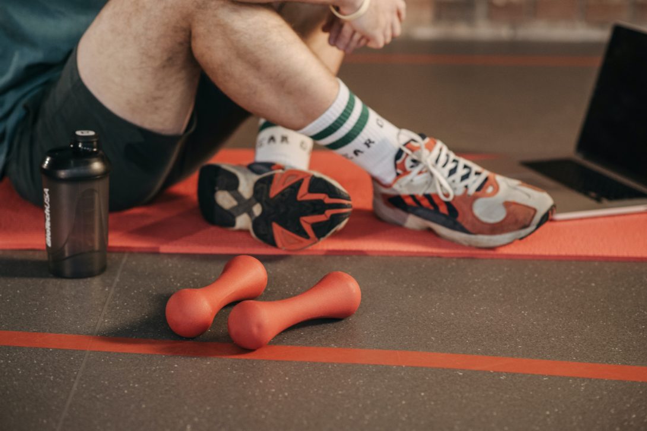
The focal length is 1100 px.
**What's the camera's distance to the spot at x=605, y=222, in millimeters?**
1949 millimeters.

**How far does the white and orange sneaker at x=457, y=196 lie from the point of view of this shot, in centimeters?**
180.1 centimeters.

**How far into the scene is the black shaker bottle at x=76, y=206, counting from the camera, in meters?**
1.614 meters.

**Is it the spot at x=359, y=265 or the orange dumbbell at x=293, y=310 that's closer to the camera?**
The orange dumbbell at x=293, y=310.

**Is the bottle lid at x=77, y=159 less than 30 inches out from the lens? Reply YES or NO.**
NO.

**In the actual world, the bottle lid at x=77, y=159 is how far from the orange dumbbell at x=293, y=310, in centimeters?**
38.7 centimeters.

